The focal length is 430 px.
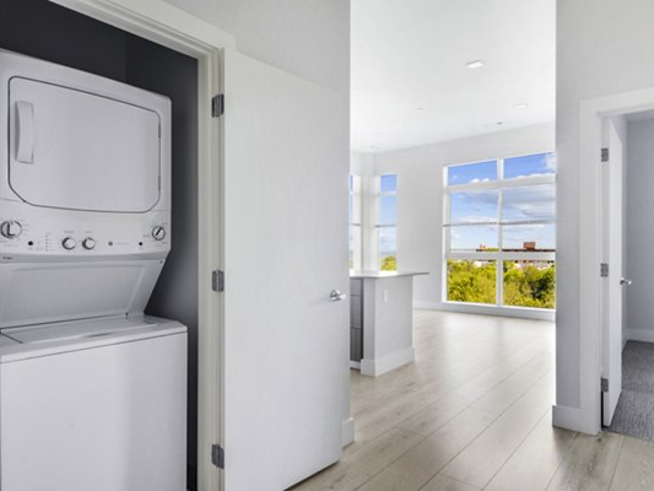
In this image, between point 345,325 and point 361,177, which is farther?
point 361,177

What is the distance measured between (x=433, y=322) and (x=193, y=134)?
5503mm

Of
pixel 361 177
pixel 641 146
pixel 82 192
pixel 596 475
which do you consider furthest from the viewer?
pixel 361 177

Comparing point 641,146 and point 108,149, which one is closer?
point 108,149

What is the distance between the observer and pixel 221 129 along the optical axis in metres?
1.87

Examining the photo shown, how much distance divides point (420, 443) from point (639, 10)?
2.90 m

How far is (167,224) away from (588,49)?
276 cm

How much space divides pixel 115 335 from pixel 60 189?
2.03 feet

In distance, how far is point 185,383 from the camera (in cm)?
198

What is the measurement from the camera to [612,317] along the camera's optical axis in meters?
2.91

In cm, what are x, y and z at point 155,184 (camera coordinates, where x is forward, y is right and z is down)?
(203, -80, -28)

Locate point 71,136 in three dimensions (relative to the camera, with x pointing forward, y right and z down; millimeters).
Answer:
(1756, -1022, -436)

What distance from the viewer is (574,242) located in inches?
109

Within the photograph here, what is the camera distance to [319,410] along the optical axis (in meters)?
2.28

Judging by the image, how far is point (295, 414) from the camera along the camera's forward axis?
2.15m

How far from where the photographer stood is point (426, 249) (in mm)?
8421

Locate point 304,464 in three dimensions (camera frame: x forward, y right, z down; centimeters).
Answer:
(220, -11, 111)

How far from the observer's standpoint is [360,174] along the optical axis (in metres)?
9.40

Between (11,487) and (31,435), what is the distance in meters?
0.17

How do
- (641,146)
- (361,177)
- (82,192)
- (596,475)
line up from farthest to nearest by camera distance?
(361,177)
(641,146)
(596,475)
(82,192)

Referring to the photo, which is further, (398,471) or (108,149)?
(398,471)

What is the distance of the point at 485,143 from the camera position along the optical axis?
7.67 meters

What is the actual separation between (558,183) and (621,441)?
164 centimetres
